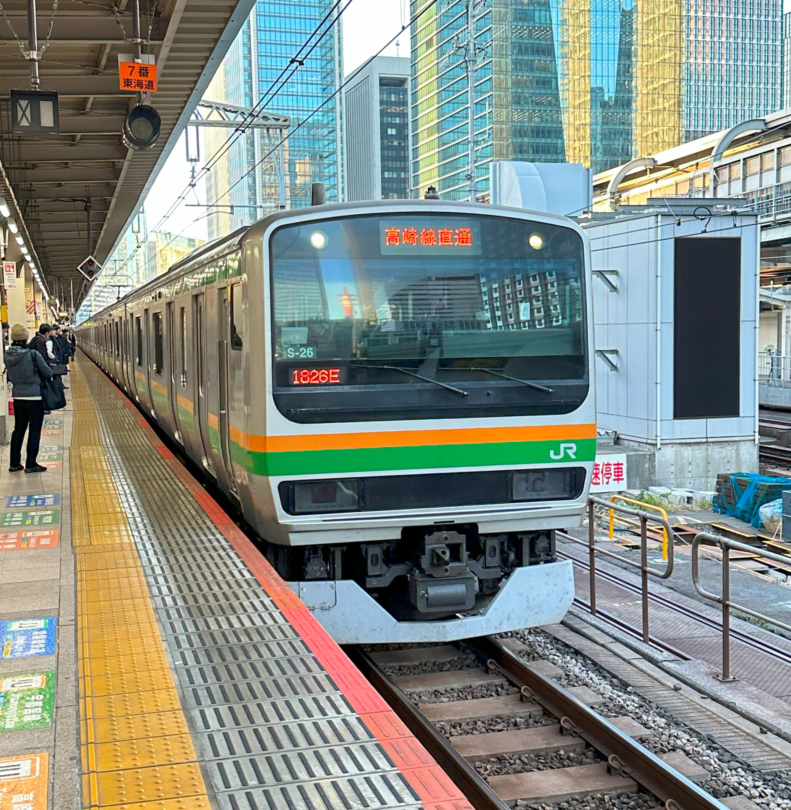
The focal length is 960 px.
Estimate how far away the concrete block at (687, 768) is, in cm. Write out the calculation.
Edge pixels: (657, 754), (710, 776)
True size ≈ 28.0 cm
Size in the image = √((710 − 657)² + (776 − 754)²) = 57 px
Distance = focal length × true size ÷ size in the image = 960 × 28.0 ÷ 57 = 471.6 cm
